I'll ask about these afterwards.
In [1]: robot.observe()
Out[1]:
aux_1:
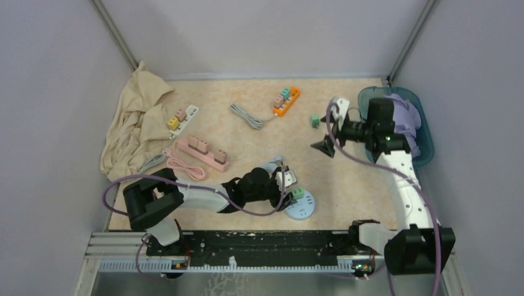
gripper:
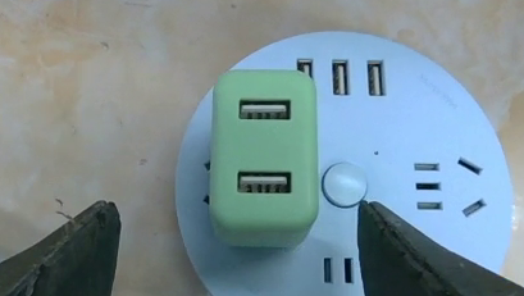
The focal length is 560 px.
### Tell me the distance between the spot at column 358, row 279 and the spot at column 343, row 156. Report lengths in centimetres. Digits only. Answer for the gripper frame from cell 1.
3.9

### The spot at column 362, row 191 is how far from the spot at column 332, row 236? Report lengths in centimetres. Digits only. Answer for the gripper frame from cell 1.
1.7

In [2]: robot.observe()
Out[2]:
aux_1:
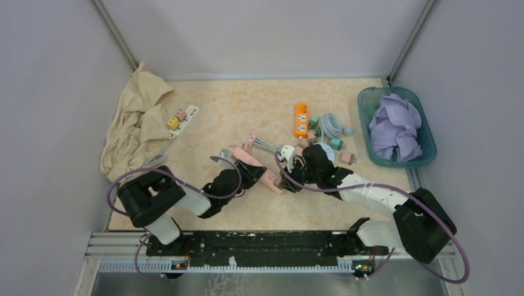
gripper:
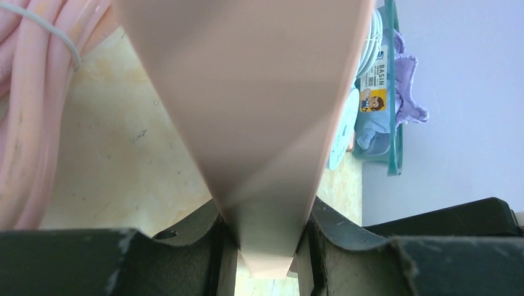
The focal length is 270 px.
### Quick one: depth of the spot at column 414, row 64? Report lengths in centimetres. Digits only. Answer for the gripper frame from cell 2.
53.5

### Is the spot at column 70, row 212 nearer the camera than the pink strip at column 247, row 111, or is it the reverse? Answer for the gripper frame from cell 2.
pink strip at column 247, row 111

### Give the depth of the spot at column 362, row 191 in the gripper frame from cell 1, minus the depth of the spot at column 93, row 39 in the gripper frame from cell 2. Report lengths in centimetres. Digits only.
5.4

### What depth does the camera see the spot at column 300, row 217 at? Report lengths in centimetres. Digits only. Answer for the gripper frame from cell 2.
8.6

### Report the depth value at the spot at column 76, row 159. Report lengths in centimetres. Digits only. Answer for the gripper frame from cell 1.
20.3

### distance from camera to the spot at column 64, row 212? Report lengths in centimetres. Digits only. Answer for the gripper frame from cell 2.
11.1

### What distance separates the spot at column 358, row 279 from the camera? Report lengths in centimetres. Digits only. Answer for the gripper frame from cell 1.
17.0

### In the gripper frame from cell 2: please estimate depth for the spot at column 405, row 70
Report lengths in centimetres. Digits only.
54.7

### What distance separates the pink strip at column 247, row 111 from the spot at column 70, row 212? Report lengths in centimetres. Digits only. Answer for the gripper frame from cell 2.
10.7

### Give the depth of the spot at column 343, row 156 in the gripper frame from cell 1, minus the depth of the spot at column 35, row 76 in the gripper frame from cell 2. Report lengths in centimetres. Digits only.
7.7

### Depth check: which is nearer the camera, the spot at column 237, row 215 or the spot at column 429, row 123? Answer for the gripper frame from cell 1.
spot at column 237, row 215

